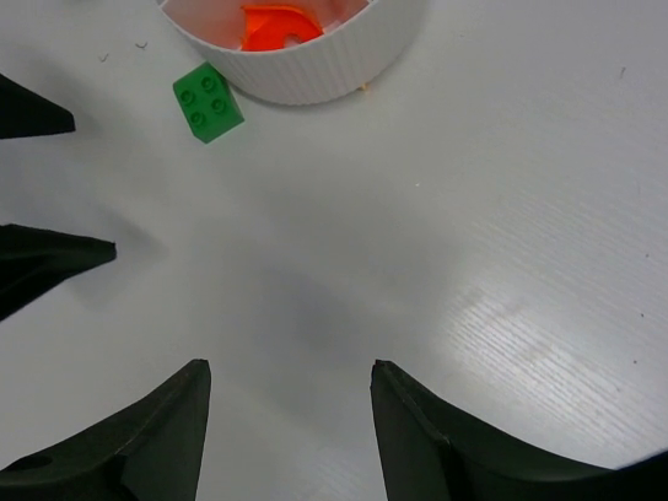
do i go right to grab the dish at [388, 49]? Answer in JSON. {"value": true}
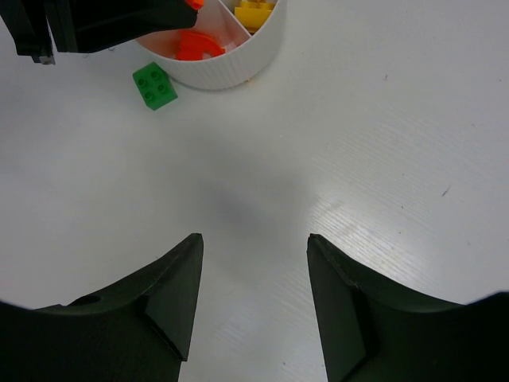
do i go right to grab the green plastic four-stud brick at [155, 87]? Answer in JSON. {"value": false}
